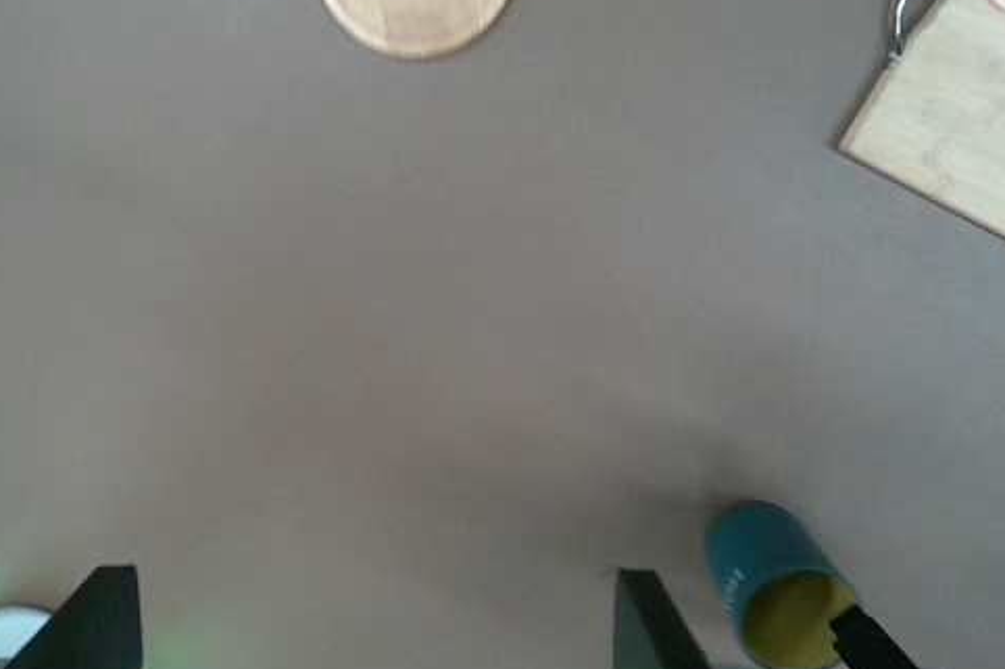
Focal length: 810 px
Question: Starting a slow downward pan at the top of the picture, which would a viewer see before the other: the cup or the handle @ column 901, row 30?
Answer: the handle

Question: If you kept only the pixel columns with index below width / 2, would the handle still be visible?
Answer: no

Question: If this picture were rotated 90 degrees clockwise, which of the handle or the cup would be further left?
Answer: the cup

